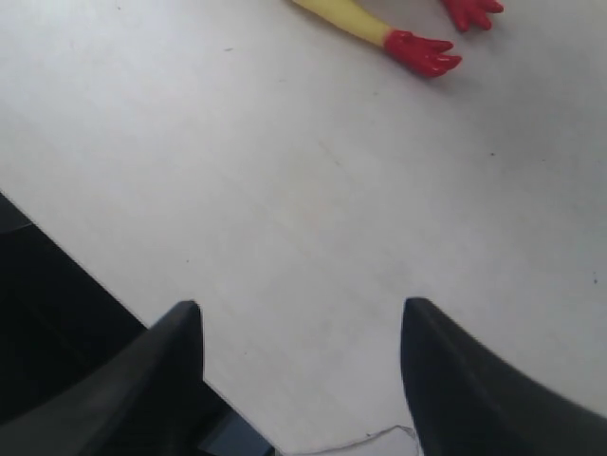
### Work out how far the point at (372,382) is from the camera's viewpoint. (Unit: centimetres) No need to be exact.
28

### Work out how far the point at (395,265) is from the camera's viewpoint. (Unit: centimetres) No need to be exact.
28

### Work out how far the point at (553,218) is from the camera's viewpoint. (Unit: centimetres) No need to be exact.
28

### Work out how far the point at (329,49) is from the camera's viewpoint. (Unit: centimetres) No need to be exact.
30

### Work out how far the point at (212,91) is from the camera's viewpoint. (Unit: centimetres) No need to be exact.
30

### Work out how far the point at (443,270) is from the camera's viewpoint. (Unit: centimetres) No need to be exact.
28

